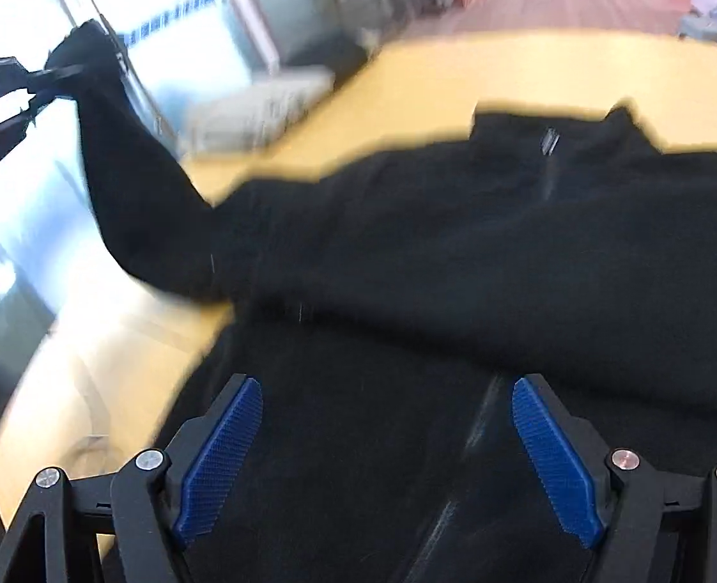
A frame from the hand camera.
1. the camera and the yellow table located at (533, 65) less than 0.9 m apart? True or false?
true
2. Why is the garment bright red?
The garment isn't red; it is black.
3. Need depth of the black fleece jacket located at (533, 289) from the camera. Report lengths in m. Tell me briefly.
The black fleece jacket located at (533, 289) sits about 0.256 m away.
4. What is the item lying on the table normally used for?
It is a garment, worn to cover the body and keep warm.
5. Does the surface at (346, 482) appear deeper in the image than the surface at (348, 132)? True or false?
false
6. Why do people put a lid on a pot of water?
A lid traps heat so the water boils faster.
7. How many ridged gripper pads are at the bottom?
There are two ridged gripper pads.
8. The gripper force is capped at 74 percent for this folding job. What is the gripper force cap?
74 percent.
